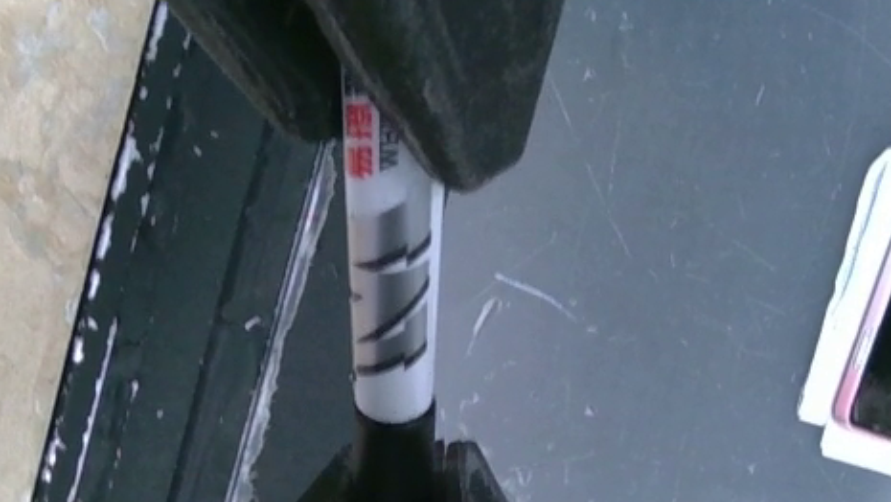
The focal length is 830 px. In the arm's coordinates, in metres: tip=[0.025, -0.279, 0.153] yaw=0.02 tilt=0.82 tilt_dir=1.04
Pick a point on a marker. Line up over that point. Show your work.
Marker: pixel (393, 311)
Where the gripper would land: (215, 324)
Error right in the picture ≈ -0.025 m, ignoring height (the point only appears right of the landing spot because of the viewpoint)
Error up in the picture ≈ 0.035 m
Picture right, in the arm's axes = (cos(yaw), sin(yaw)) = (cos(0.02), sin(0.02)) = (1.000, 0.020)
Picture up, in the arm's axes = (-sin(yaw), cos(yaw)) = (-0.020, 1.000)
Move = error right * picture right + error up * picture up = -0.025 * (1.000, 0.020) + 0.035 * (-0.020, 1.000) = (-0.026, 0.035) m
Goal = tip + move = (0.025, -0.279) + (-0.026, 0.035) = (-0.001, -0.244) m
Distance to move = sqrt((-0.026)^2 + 0.035^2) = 0.044 m
Lined up to begin with (within 0.02 m)? 0.044 >= 0.02, so no
